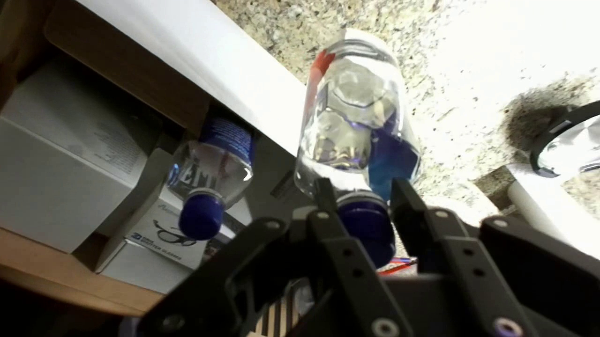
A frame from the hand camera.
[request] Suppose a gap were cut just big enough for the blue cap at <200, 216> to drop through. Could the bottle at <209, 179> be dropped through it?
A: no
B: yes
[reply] A
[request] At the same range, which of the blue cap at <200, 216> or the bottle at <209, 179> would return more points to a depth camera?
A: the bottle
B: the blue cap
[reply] A
